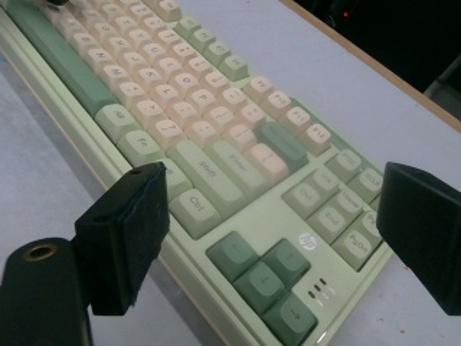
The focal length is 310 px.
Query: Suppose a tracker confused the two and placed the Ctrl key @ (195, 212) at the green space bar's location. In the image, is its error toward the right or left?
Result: Left
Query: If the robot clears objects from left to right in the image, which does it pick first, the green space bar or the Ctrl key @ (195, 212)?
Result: The green space bar
